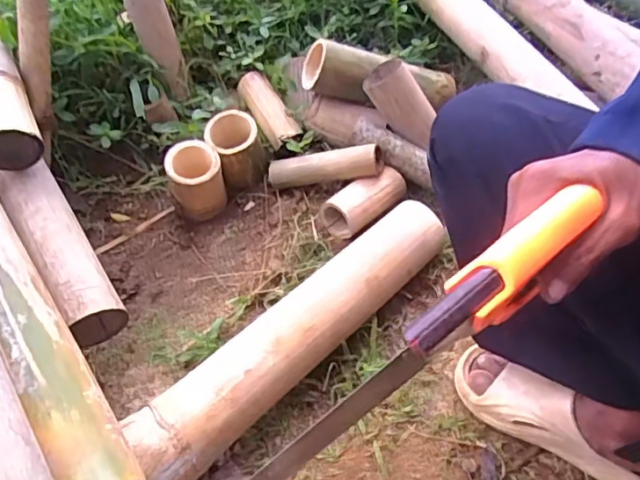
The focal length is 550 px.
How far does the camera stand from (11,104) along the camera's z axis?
0.66m

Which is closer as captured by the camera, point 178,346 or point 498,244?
point 498,244

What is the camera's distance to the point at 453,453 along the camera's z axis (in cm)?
65.8

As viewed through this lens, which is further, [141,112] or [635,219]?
[141,112]

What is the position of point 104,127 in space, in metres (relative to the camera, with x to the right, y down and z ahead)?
(-0.338, -0.177, 0.865)

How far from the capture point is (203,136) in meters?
0.82

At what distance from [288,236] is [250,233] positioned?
0.06 meters

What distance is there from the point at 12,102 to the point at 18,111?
1.9 centimetres

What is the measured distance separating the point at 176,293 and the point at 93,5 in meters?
0.51

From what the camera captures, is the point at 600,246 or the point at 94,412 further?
the point at 94,412

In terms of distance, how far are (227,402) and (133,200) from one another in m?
0.43

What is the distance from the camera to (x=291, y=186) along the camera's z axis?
858 millimetres

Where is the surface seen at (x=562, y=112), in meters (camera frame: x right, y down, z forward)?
(0.199, -0.105, 0.454)

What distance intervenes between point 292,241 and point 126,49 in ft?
1.34

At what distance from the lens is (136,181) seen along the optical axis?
0.90 m

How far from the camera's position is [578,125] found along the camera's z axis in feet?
1.48

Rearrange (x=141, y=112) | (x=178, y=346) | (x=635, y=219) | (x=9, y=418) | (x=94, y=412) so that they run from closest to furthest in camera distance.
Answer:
(x=635, y=219) < (x=9, y=418) < (x=94, y=412) < (x=178, y=346) < (x=141, y=112)

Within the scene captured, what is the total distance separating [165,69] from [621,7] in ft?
2.72

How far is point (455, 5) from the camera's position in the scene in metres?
0.88

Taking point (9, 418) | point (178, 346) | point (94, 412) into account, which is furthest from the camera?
point (178, 346)

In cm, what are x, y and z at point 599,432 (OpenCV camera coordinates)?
(28.8, 19.9, 57.0)

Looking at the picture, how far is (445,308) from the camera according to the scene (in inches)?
12.75

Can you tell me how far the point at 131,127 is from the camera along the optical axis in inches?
34.59
